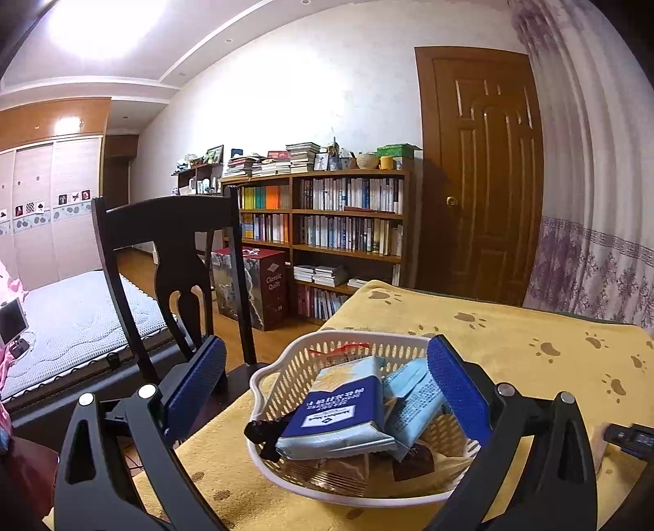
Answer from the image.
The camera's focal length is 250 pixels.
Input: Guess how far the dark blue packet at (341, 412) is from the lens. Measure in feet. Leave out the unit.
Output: 0.4
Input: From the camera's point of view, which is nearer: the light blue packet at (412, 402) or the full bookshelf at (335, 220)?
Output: light blue packet
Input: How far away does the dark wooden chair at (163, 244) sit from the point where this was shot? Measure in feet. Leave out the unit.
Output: 1.6
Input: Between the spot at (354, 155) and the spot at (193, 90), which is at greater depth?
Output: spot at (193, 90)
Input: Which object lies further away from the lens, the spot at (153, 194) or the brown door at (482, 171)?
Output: spot at (153, 194)
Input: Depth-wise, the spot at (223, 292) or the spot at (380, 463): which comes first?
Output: spot at (380, 463)
